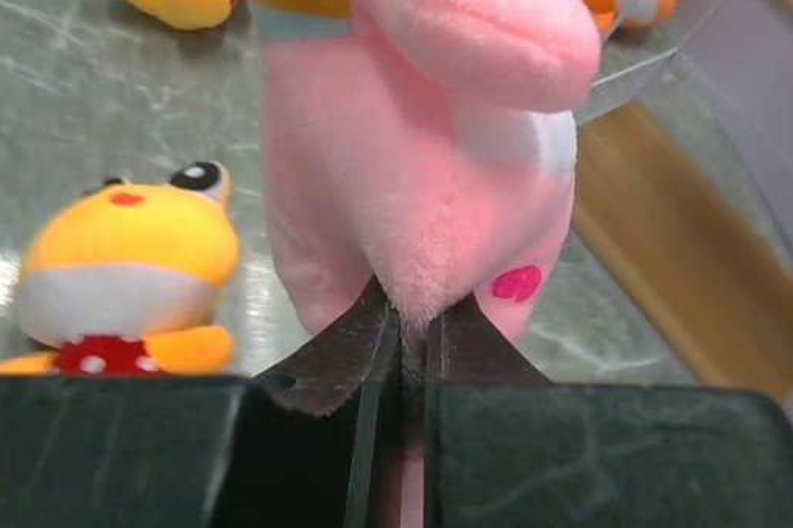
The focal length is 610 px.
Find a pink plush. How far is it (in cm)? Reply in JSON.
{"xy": [418, 130], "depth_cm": 10.8}
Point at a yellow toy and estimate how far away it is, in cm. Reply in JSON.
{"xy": [126, 273], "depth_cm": 28.9}
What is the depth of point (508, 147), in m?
0.109
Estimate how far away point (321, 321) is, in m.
0.142
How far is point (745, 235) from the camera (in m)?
0.593
